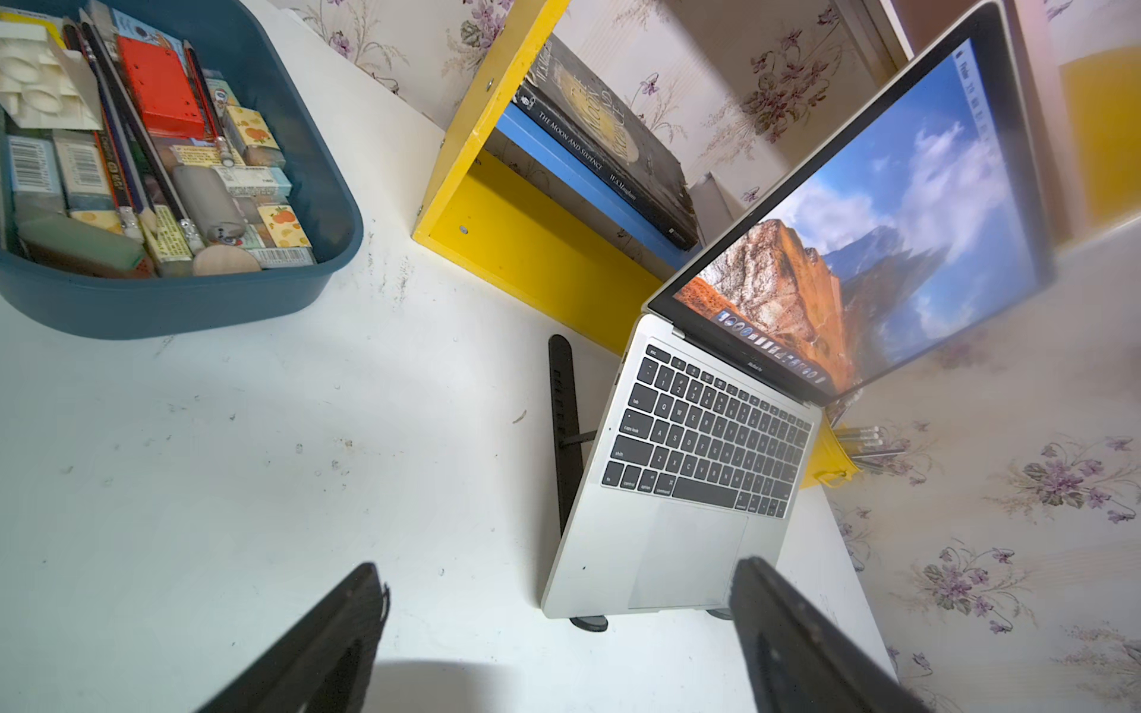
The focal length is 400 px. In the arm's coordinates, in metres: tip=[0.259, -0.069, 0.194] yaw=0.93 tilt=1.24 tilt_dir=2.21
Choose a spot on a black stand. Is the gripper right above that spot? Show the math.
Black stand: pixel (564, 404)
Where the gripper would land: (331, 639)
Offset right in the image ≈ 0.151 m
Offset up in the image ≈ 0.187 m
Image right, in the arm's axes = (cos(yaw), sin(yaw)) = (cos(0.93), sin(0.93)) = (0.598, 0.802)
Image up, in the arm's axes = (-sin(yaw), cos(yaw)) = (-0.802, 0.598)
Move = offset right * image right + offset up * image up = 0.151 * (0.598, 0.802) + 0.187 * (-0.802, 0.598) = (-0.060, 0.233) m
Target = tip + move = (0.259, -0.069) + (-0.060, 0.233) = (0.199, 0.164) m
Distance to move = sqrt((-0.060)^2 + 0.233^2) = 0.241 m
Lined up (within 0.02 m)? 0.241 >= 0.02, so no
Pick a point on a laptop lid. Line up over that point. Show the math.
Laptop lid: pixel (897, 241)
Where the gripper would land: (331, 639)
Offset right in the image ≈ 0.209 m
Offset up in the image ≈ 0.201 m
Image right, in the arm's axes = (cos(yaw), sin(yaw)) = (cos(0.93), sin(0.93)) = (0.598, 0.802)
Image up, in the arm's axes = (-sin(yaw), cos(yaw)) = (-0.802, 0.598)
Move = offset right * image right + offset up * image up = 0.209 * (0.598, 0.802) + 0.201 * (-0.802, 0.598) = (-0.036, 0.288) m
Target = tip + move = (0.259, -0.069) + (-0.036, 0.288) = (0.223, 0.219) m
Distance to move = sqrt((-0.036)^2 + 0.288^2) = 0.290 m
Already lined up (within 0.02 m)? 0.290 >= 0.02, so no
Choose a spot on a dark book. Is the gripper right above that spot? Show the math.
Dark book: pixel (564, 97)
Where the gripper would land: (331, 639)
Offset right in the image ≈ 0.022 m
Offset up in the image ≈ 0.350 m
Image right, in the arm's axes = (cos(yaw), sin(yaw)) = (cos(0.93), sin(0.93)) = (0.598, 0.802)
Image up, in the arm's axes = (-sin(yaw), cos(yaw)) = (-0.802, 0.598)
Move = offset right * image right + offset up * image up = 0.022 * (0.598, 0.802) + 0.350 * (-0.802, 0.598) = (-0.268, 0.227) m
Target = tip + move = (0.259, -0.069) + (-0.268, 0.227) = (-0.009, 0.158) m
Distance to move = sqrt((-0.268)^2 + 0.227^2) = 0.351 m
Lined up (within 0.02 m)? 0.351 >= 0.02, so no
